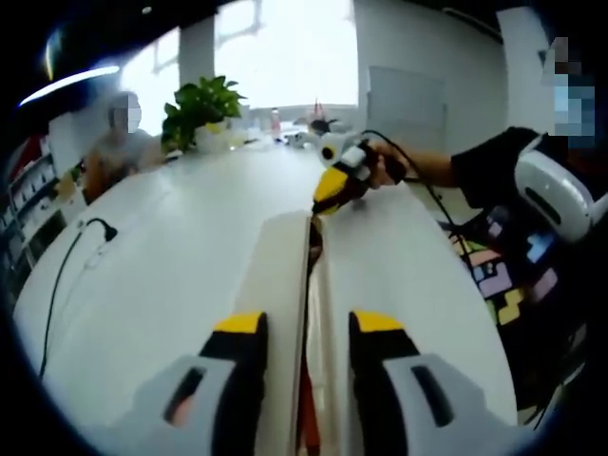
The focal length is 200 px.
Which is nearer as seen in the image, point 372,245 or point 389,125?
point 372,245

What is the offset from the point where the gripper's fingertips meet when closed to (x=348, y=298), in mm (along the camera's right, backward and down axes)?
(37, -42, 15)

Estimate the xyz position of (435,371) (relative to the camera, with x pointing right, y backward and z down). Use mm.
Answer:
(46, -46, 53)

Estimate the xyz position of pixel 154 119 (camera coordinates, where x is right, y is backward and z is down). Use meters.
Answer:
(-2.484, -2.094, -1.697)

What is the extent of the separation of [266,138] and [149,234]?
0.851 metres

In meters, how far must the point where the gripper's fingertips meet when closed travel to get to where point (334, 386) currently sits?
0.064

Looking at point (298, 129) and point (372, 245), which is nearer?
point (372, 245)

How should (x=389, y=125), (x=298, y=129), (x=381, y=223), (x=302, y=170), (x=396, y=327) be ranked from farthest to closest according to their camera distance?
(x=389, y=125), (x=298, y=129), (x=302, y=170), (x=381, y=223), (x=396, y=327)

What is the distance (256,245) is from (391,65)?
97.36 inches

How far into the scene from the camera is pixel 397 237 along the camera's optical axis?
235mm

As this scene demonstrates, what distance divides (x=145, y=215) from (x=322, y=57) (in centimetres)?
239.9

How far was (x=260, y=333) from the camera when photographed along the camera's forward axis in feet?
0.291

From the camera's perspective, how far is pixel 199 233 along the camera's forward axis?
258 mm

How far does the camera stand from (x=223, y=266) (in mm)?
203

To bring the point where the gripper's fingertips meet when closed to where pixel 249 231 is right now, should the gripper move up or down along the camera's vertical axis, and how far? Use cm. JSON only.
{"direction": "up", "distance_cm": 4.2}

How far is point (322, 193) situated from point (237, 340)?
0.178 metres

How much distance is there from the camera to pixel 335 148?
0.310m

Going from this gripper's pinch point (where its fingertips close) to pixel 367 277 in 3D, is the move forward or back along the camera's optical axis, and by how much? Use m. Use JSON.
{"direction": "forward", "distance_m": 0.061}

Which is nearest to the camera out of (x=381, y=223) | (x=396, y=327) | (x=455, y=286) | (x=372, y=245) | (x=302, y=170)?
(x=396, y=327)

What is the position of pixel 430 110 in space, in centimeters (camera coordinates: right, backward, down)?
(141.0, -170.1, -133.1)

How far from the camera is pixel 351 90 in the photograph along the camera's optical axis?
1.889m

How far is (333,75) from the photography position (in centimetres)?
180.2

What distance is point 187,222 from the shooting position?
285mm

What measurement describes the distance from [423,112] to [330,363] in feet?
8.196

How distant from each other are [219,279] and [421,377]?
0.636 feet

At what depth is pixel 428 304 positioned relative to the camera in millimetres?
150

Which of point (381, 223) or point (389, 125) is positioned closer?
point (381, 223)
